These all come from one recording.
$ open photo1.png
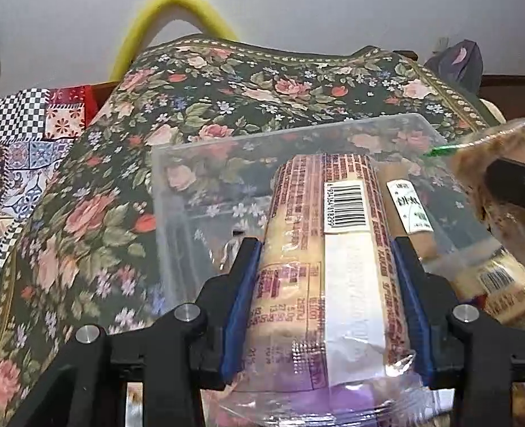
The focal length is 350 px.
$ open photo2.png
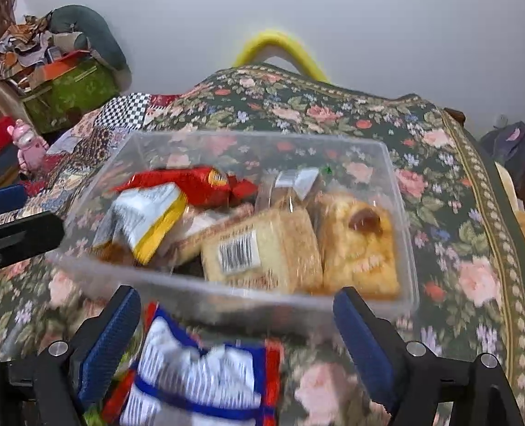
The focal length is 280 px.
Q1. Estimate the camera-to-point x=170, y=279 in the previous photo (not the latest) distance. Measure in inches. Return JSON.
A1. {"estimate_in": 8}

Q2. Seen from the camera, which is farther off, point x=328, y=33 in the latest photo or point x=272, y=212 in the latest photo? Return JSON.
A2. {"estimate": "point x=328, y=33 in the latest photo"}

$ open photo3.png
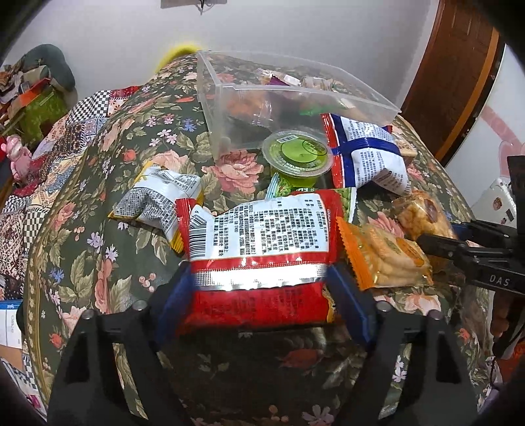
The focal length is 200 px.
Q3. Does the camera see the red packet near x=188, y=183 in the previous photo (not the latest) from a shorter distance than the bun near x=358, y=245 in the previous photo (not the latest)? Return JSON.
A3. {"estimate": false}

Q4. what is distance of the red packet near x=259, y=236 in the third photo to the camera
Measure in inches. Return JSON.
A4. {"estimate_in": 4}

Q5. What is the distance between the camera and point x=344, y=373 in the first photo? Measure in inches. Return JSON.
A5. {"estimate_in": 3}

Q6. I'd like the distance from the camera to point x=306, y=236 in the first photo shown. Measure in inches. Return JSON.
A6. {"estimate_in": 4}

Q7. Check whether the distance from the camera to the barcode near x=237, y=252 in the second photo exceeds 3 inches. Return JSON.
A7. {"estimate": true}

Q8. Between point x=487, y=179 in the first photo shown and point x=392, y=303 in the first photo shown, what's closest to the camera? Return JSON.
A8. {"estimate": "point x=392, y=303 in the first photo shown"}

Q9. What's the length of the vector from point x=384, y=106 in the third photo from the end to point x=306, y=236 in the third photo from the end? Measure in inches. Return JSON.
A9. {"estimate_in": 18}

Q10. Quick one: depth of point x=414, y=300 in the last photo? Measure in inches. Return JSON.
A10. {"estimate_in": 5}

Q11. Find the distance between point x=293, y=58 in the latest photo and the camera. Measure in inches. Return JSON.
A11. {"estimate_in": 10}

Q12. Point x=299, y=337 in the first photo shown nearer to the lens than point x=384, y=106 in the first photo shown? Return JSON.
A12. {"estimate": true}

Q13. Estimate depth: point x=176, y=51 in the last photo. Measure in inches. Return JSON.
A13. {"estimate_in": 36}

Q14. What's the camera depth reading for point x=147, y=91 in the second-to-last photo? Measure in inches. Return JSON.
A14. {"estimate_in": 59}

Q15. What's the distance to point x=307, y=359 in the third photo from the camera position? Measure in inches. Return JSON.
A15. {"estimate_in": 4}

